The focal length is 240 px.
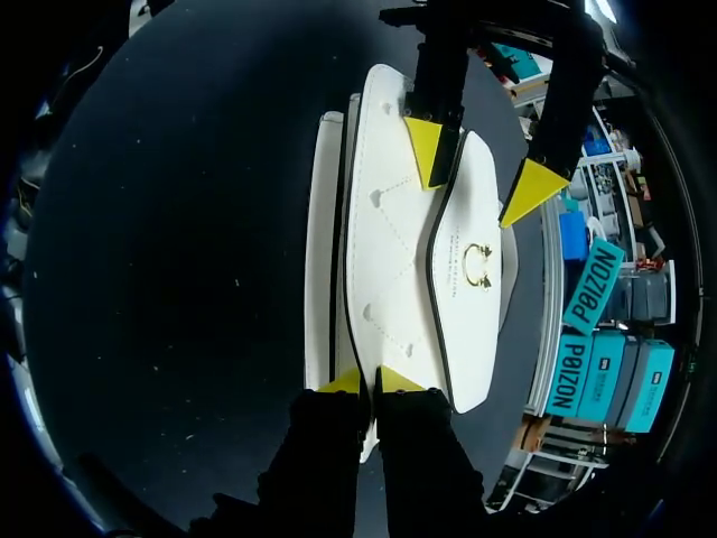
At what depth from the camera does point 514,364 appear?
0.306 metres

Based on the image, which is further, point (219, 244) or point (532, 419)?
point (532, 419)

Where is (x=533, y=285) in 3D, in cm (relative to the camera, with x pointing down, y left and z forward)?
(1.3, -30.0, 36.0)

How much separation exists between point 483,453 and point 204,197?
45.3 cm

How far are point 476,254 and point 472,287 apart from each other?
0.020 metres

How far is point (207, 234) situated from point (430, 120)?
0.119 metres

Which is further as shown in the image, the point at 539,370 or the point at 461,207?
the point at 539,370

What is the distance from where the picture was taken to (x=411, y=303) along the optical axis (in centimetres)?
11.4

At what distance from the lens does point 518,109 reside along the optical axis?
2.175 metres

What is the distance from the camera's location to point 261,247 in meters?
0.108

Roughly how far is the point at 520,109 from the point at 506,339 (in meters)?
3.613

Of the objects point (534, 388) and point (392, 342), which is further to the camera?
point (534, 388)

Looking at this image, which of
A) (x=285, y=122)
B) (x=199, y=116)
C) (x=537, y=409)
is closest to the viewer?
(x=199, y=116)

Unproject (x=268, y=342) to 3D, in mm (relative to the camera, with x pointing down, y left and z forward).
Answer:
(33, 51, 109)

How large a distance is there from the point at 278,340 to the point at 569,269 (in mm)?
1027

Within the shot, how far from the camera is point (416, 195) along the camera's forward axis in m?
0.111

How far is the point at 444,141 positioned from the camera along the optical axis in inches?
3.91

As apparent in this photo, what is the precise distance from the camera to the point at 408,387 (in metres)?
0.088

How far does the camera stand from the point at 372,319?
0.100 metres

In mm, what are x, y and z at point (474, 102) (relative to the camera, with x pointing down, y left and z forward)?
(-271, -162, 265)

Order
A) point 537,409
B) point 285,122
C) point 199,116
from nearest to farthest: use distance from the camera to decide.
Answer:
point 199,116
point 285,122
point 537,409

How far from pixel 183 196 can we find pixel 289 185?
0.191 ft

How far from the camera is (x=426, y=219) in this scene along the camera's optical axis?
0.383ft
